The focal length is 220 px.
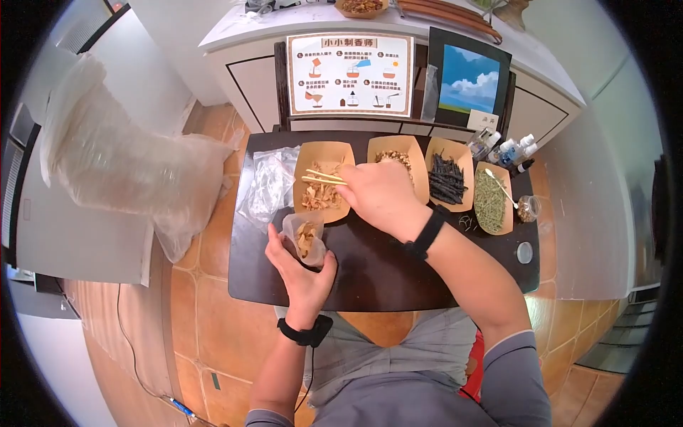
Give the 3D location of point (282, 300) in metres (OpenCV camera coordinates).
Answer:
(-0.105, 0.179, 0.405)

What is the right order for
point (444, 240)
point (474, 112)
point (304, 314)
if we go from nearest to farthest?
point (444, 240)
point (304, 314)
point (474, 112)

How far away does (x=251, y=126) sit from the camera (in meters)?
0.79

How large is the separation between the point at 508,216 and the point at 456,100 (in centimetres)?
29.9

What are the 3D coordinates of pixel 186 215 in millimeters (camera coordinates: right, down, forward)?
(-711, 24, 876)

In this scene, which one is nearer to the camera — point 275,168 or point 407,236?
point 407,236

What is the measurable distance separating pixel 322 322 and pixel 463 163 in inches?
18.00

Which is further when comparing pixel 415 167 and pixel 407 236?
pixel 415 167

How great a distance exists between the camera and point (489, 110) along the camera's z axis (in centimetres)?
41.8

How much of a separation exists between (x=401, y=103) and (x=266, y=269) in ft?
1.57

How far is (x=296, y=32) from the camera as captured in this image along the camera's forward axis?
37.4 cm

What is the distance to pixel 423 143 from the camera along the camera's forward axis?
42.7 centimetres

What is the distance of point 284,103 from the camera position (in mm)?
480

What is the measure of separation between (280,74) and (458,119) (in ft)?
1.47

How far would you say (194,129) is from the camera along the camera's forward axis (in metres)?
1.18

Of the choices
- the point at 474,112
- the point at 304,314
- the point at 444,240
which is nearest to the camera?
the point at 444,240

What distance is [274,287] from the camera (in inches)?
16.08

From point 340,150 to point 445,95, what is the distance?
0.29 m

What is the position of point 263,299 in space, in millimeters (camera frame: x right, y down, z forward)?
(-145, 179, 398)

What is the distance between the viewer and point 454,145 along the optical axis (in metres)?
0.45

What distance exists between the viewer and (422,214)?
26.3 centimetres

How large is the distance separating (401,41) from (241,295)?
2.160 feet
